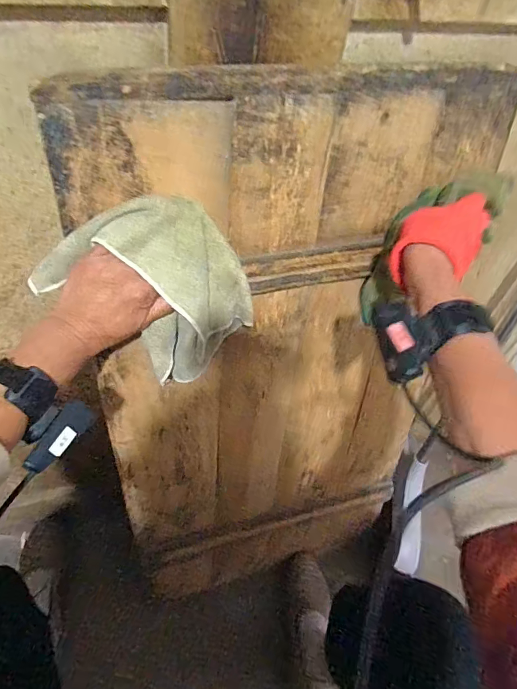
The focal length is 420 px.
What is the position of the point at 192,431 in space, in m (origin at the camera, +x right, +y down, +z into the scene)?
(-0.099, 0.127, 0.617)

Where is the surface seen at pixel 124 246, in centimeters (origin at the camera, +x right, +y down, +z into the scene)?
(-12.7, -9.2, 38.4)

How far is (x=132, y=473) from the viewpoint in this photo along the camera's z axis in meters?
0.62

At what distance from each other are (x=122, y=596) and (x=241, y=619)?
24.3 centimetres

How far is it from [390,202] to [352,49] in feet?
0.54

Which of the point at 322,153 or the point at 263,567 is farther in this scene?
the point at 263,567

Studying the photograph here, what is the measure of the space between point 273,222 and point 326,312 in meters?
0.16

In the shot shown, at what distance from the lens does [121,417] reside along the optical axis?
1.811 feet

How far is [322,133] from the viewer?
426mm

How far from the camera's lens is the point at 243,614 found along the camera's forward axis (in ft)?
2.86

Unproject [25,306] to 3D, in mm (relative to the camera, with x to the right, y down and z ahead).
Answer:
(-304, -49, 524)

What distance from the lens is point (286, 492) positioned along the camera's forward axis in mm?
795

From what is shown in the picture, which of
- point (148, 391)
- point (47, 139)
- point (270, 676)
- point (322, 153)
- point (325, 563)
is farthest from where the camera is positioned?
point (325, 563)

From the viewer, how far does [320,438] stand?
73.6 cm

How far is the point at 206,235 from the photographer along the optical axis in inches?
16.60

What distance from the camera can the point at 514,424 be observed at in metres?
0.30

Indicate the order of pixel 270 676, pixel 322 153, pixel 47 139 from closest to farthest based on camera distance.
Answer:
pixel 47 139 → pixel 322 153 → pixel 270 676

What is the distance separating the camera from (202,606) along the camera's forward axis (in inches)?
34.17

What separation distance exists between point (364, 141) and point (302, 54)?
0.352 feet

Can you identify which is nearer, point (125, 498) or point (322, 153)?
point (322, 153)

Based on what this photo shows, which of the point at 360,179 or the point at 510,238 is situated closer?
the point at 360,179

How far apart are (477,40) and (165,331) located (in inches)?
17.94

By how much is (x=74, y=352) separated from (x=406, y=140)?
41.5cm
